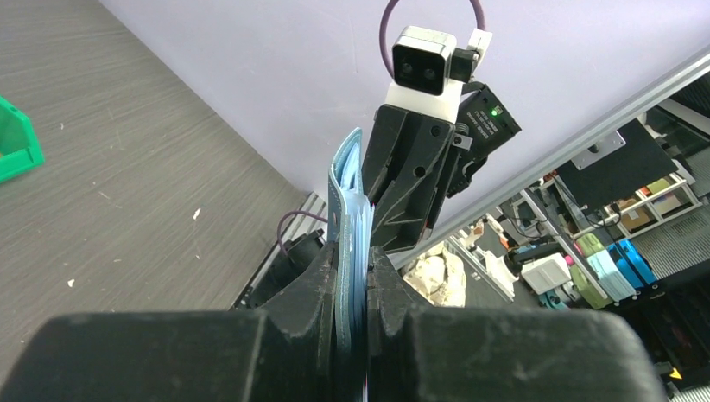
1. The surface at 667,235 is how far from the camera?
4407 mm
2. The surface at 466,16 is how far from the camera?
718 mm
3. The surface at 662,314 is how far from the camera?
4217 mm
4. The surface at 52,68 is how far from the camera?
641 mm
